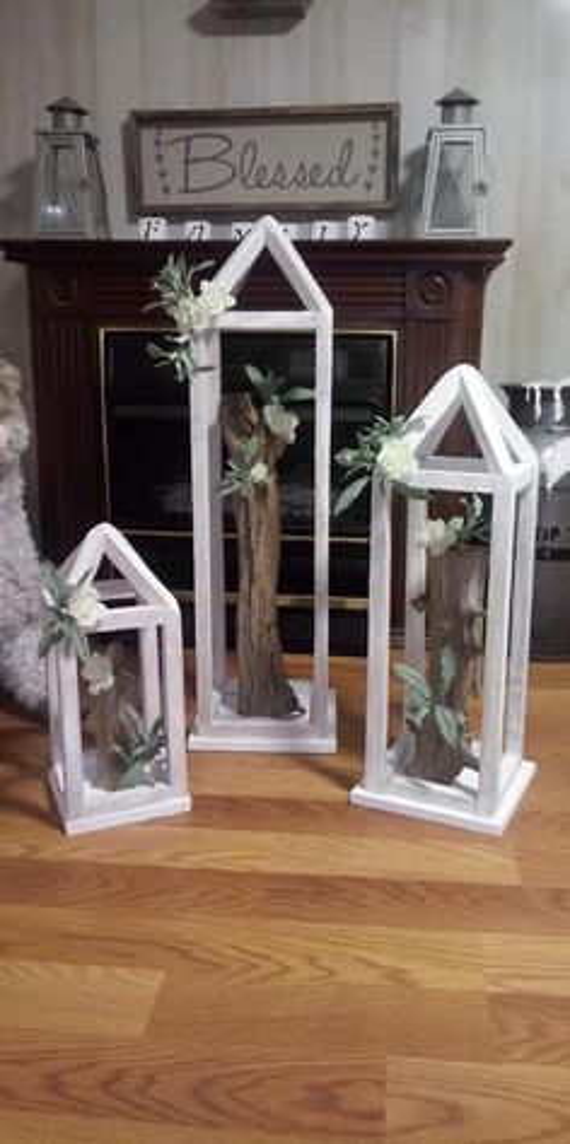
real distance the black metal lantern located at x=455, y=172 to the greenery sprig located at x=271, y=425:
4 ft
length of the driftwood log located at x=257, y=570:
2 ft
closer to camera (the driftwood log located at x=257, y=570 vs the black metal lantern located at x=455, y=172):
the driftwood log
length (the black metal lantern located at x=455, y=172):
1 ft
